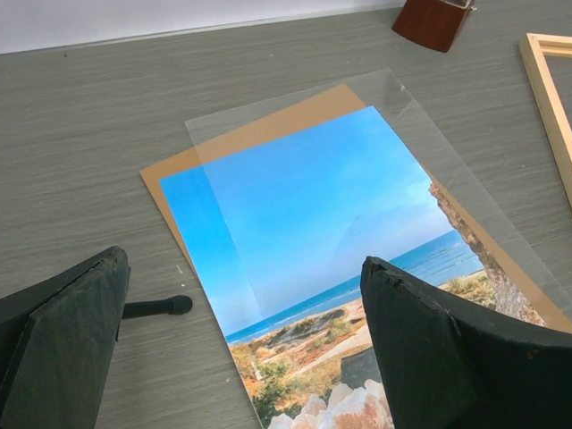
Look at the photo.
the spot at (396, 140) depth (from camera): 50.6 cm
the spot at (285, 379) depth (from camera): 35.3 cm
the spot at (136, 135) depth (from camera): 47.0 cm
the spot at (242, 37) depth (from camera): 57.7 cm
the spot at (247, 202) depth (from camera): 43.9 cm
